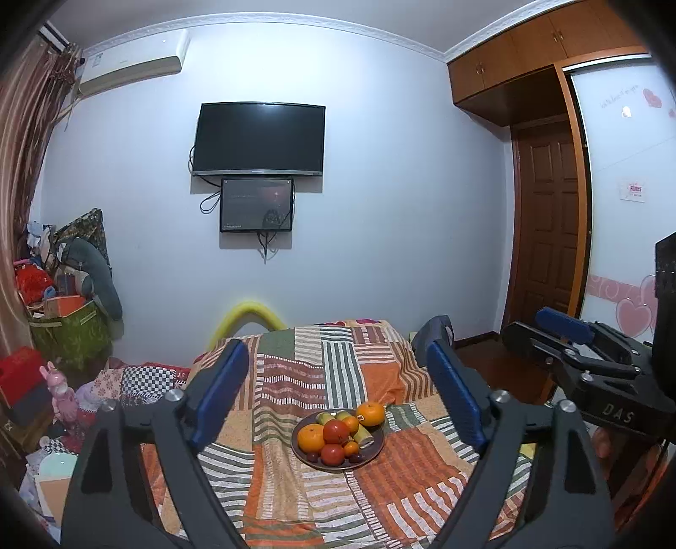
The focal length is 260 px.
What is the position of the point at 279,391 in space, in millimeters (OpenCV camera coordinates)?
(-148, 297, 591)

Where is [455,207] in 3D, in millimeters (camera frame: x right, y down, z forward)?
(884, -493, 1780)

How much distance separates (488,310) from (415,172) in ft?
4.74

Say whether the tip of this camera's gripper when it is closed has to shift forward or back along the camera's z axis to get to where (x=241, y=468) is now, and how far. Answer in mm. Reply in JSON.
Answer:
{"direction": "forward", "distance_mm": 240}

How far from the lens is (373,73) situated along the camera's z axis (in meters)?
1.40

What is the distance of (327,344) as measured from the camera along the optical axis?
81.8cm

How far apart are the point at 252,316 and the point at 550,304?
220.4 cm

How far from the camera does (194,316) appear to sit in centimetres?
135.7

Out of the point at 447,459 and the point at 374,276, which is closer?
the point at 447,459

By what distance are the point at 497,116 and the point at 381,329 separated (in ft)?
6.89

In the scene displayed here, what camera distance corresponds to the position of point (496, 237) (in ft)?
6.53

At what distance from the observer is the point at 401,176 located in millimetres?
1603

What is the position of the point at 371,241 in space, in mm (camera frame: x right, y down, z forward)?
(207, -196, 1618)

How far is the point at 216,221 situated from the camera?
4.316ft

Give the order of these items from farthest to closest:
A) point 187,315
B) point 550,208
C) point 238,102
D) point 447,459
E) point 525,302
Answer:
1. point 525,302
2. point 550,208
3. point 187,315
4. point 238,102
5. point 447,459

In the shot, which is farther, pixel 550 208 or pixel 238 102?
pixel 550 208

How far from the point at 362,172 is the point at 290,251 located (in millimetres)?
656

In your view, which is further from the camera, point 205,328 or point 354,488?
point 205,328

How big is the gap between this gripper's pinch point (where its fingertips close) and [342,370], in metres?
0.63

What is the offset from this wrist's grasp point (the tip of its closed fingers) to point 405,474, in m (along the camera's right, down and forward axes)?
(0.124, 0.337, 0.228)

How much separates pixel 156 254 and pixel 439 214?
187.0 centimetres

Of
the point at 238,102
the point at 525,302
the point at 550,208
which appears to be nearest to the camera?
the point at 238,102

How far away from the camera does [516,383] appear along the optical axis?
4.855 feet

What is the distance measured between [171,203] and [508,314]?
9.040 feet

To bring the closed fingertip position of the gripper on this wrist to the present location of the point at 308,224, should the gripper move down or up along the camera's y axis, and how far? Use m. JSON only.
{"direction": "up", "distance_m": 0.312}

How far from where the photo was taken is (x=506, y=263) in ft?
6.68

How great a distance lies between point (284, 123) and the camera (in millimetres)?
1260
